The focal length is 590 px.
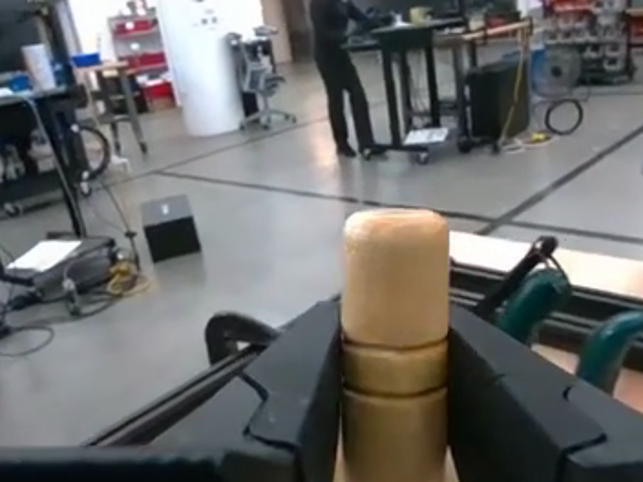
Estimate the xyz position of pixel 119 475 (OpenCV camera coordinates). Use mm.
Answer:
(-12, 14, 36)

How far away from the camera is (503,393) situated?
0.073m

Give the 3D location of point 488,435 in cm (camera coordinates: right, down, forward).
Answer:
(2.2, 2.6, 7.8)

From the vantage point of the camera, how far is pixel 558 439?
0.061 meters

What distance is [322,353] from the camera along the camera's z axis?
83 mm

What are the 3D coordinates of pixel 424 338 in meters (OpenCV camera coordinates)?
(0.016, 0.015, 0.091)

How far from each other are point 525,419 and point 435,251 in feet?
0.101

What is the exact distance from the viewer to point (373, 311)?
0.091 m

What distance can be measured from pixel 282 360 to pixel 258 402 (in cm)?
1.2

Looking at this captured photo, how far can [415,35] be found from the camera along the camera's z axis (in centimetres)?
414.5

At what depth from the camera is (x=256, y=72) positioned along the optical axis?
565.1 centimetres

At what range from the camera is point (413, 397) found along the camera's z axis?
91 millimetres

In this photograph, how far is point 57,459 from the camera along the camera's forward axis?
0.117 ft

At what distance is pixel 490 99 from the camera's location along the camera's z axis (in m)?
4.194
